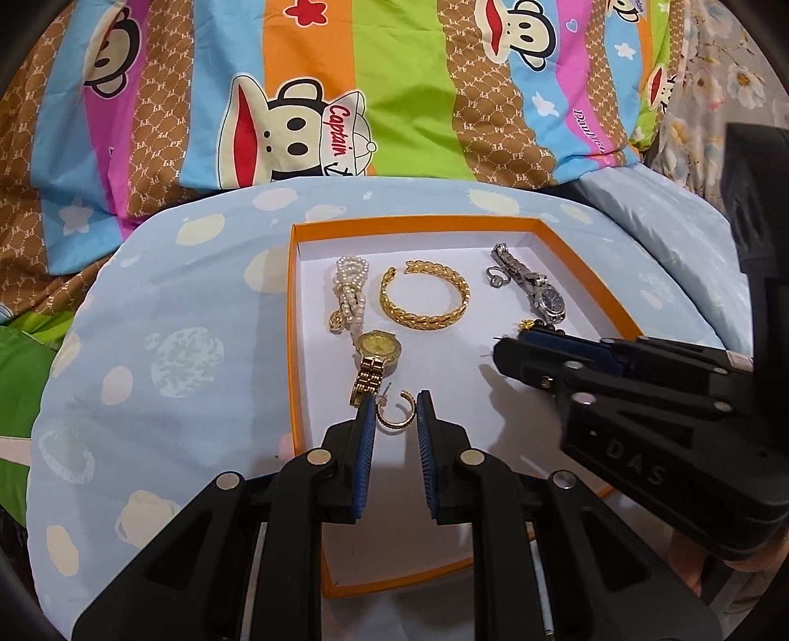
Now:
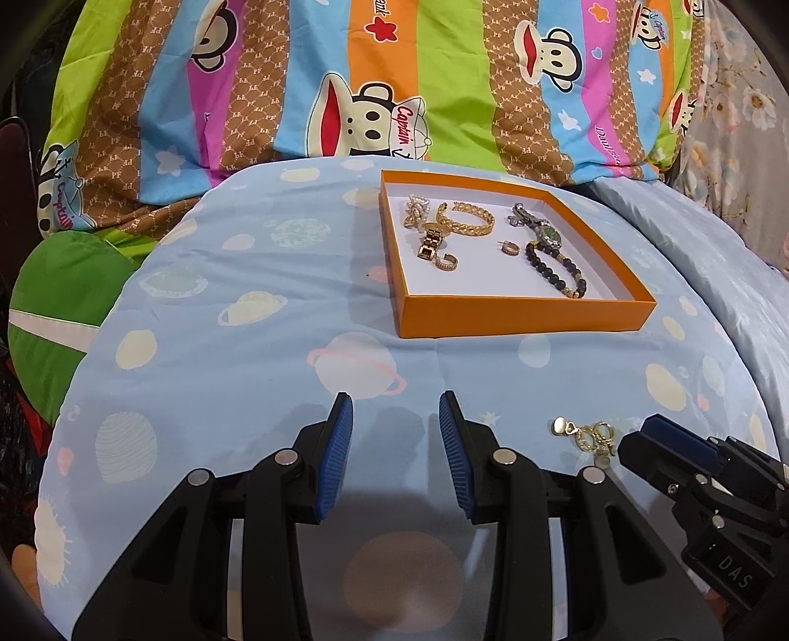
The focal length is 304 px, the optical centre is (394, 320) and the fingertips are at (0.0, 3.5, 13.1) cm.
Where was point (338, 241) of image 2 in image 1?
[234, 377]
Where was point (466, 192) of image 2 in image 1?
[424, 239]
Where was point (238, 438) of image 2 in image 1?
out of view
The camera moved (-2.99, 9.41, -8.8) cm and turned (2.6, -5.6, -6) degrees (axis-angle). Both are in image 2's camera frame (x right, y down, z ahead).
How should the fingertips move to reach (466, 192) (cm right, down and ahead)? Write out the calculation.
Match in image 1: (424, 239)
Lens distortion: too large to triangulate
Depth by eye ≈ 31.3 cm
Right of the camera ≈ 8.1 cm
Down from the camera ≈ -14.4 cm
Offset = (right, down, depth) - fingertips = (8.1, -14.4, 31.3) - (0.0, 3.5, 13.1) = (8.1, -17.9, 18.2) cm
Between the fingers? no
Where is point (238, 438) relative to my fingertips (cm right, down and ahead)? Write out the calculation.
Match in image 1: out of view, so can't triangulate
Depth by eye ≈ 12.0 cm
Right of the camera ≈ -7.2 cm
Down from the camera ≈ 5.5 cm
Offset = (right, down, depth) - fingertips = (-7.2, 5.5, 12.0) - (0.0, 3.5, 13.1) = (-7.2, 2.0, -1.1) cm
Between the fingers? no
